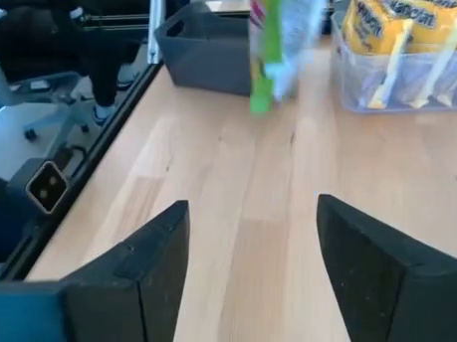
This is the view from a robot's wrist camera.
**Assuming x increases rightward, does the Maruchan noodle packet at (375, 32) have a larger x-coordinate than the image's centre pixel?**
yes

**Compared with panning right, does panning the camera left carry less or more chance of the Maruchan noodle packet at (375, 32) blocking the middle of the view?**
less

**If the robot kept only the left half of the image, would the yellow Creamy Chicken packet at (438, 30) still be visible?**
no

